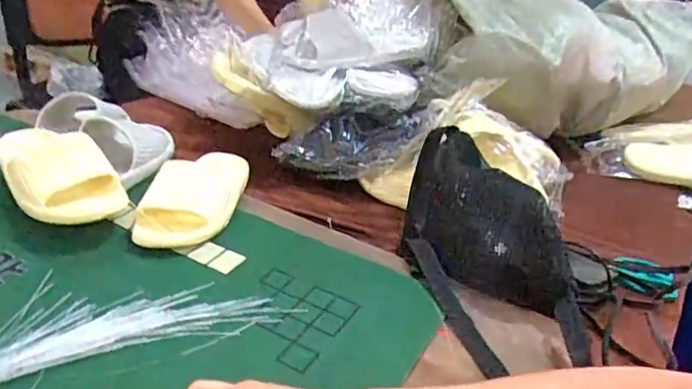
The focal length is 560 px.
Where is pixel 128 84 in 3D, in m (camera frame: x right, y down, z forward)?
(-0.482, -0.244, 1.252)

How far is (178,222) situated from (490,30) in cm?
64.5

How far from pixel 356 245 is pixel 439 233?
0.353ft

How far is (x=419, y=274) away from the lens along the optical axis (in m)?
0.66

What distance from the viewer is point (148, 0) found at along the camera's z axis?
4.180 feet

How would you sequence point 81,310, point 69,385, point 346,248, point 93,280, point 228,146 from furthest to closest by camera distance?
point 228,146 → point 346,248 → point 93,280 → point 81,310 → point 69,385

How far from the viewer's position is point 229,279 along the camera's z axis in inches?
25.05

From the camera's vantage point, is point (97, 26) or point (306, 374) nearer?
point (306, 374)

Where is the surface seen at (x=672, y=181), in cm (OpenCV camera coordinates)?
(64.0, -2.5, 110.6)

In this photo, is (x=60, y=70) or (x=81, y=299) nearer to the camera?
(x=81, y=299)

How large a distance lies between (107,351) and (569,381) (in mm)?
395

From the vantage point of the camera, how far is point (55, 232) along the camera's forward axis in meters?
0.66

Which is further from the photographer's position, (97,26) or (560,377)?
(97,26)

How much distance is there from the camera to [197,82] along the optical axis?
3.830 feet

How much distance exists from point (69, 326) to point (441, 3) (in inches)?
34.14

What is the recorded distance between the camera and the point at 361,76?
914 mm

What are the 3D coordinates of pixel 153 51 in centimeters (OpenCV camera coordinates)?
(-40.8, -30.3, 119.6)

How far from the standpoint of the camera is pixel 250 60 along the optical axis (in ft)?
3.06

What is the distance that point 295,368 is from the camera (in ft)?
1.75

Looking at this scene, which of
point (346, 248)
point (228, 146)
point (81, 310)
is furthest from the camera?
point (228, 146)

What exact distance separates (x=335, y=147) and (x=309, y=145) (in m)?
0.04

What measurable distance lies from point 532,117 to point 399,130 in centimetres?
39.4

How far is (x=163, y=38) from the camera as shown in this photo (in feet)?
3.94
